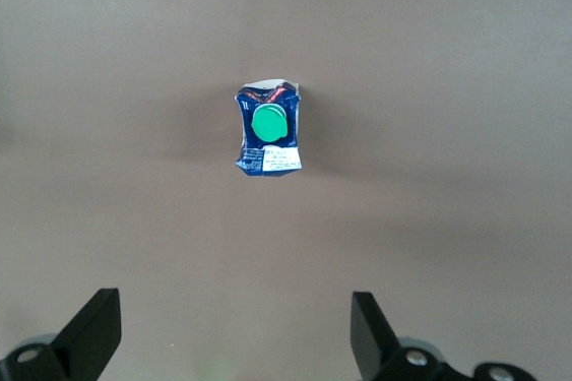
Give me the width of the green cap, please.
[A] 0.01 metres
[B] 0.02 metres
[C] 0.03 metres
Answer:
C
